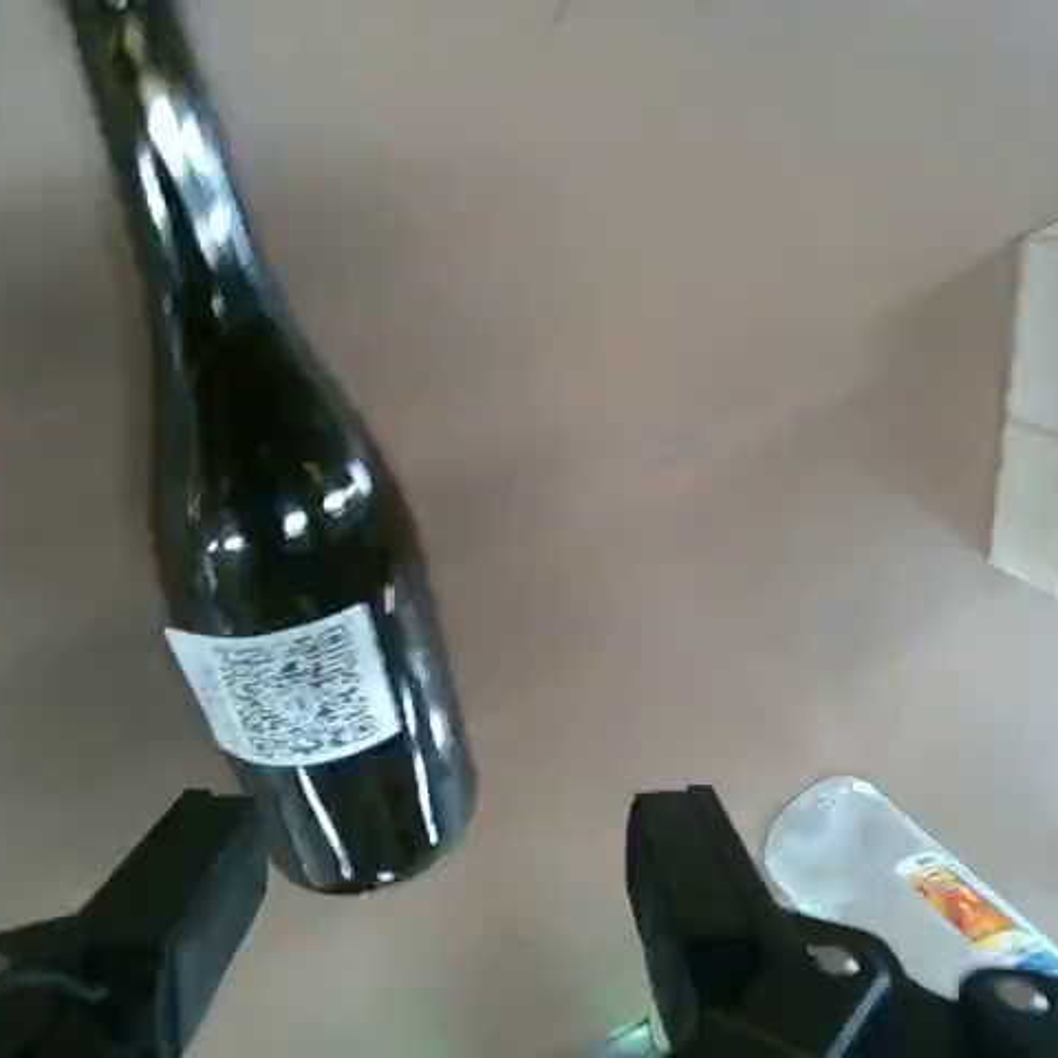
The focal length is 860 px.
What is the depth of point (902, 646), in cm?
51.7
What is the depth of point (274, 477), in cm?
25.3
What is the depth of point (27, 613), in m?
0.30
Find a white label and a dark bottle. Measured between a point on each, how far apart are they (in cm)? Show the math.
White label: at (296, 695), depth ≈ 26.0 cm
Dark bottle: at (307, 640), depth ≈ 25.4 cm
Gap across the image ≈ 1.8 cm
Depth gap = 26.0 - 25.4 = 0.6 cm
Straight-line distance = sqrt(gap across the image^2 + depth gap^2) = sqrt(1.8^2 + 0.6^2) = 1.9 cm
